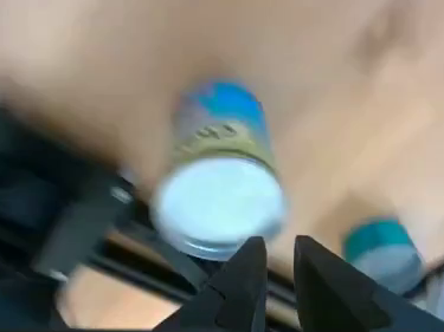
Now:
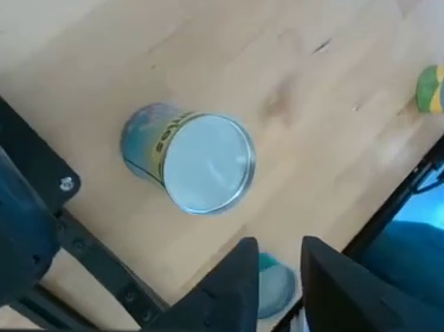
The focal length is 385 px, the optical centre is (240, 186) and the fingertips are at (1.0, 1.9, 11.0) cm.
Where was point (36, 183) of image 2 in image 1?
[89, 197]
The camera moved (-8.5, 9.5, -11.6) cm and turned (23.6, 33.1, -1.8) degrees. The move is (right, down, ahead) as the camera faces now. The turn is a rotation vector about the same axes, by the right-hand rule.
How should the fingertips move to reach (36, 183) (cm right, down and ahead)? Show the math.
Same point in image 1: (89, 197)
Lens distortion: small
With the camera's turn undone = (89, 197) rotated by (-23.6, -33.1, 1.8) degrees = (-373, 427)
Parallax in x = -373 − 36 = -409 px
Pixels from centre = -373 − 240 = -613 px
Depth = (focal length × move right − pixels from centre × move ahead) / parallax = (385 × (-8.5) − (-613) × (-11.6)) / (-409) = (-3272.5 − 7110.8) / (-409) = -10383.3 / (-409) = 25.4 cm
Right of the camera = (x − centre x) × depth / focal length = (36 − 240) × 25.4 / 385 = -13.5 cm
Down from the camera = (y − centre y) × depth / focal length = (183 − 186) × 25.4 / 385 = -0.2 cm
Offset = (right, down, depth) − fingertips = (-13.5, -0.2, 25.4) − (1.0, 1.9, 11.0) = (-14.5, -2.1, 14.4) cm
Between the fingers? no
